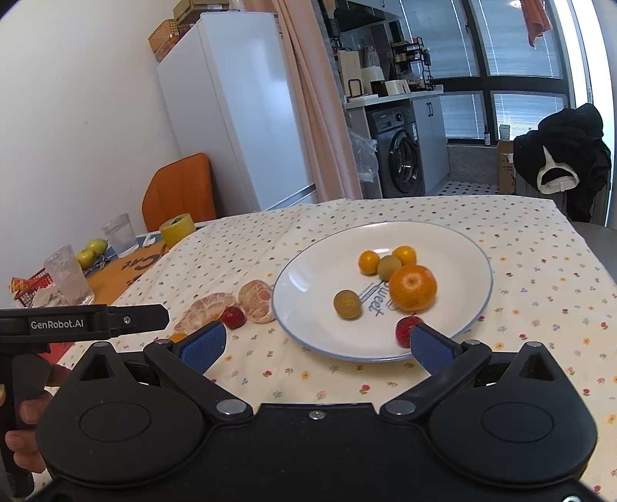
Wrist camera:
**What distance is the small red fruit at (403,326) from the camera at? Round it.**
~21 cm.

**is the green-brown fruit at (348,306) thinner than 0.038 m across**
Yep.

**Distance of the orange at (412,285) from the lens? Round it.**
~24 cm.

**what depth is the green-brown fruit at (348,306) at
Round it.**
~26 cm.

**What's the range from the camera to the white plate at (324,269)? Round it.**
~33 cm.

